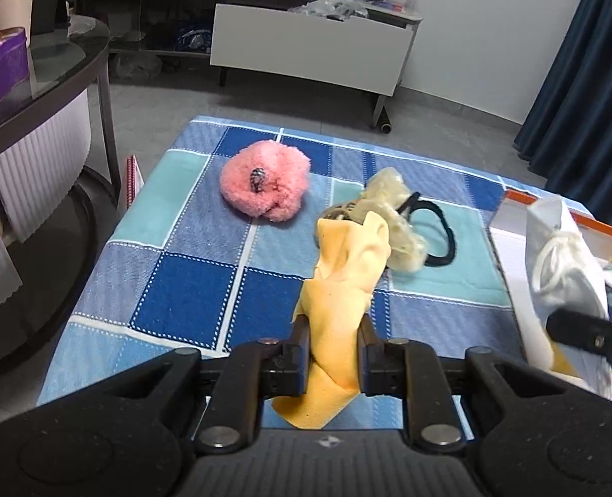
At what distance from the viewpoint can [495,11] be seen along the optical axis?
3.439 feet

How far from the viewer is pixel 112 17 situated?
93.8 centimetres

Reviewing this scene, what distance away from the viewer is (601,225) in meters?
0.300

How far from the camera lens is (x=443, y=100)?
134.5cm

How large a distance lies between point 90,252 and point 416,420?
0.694m

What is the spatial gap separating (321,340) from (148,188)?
21.5 centimetres

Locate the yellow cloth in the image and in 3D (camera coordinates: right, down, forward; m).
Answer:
[341,283], at (0.012, 0.012, 0.133)

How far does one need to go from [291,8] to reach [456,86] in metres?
0.758

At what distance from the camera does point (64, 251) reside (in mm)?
614

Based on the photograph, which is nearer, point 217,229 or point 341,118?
point 217,229

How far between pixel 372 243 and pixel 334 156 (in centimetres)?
23.2

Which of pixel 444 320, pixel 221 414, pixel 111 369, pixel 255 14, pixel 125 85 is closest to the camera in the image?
pixel 221 414

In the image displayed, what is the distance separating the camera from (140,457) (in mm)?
53

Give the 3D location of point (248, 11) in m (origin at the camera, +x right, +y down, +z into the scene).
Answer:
(-0.159, -0.601, 0.823)

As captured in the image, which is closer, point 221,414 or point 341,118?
point 221,414

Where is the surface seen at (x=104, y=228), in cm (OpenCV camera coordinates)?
(-39.8, -3.7, 67.1)

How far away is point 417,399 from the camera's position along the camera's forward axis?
0.072 m

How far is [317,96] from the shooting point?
1237mm
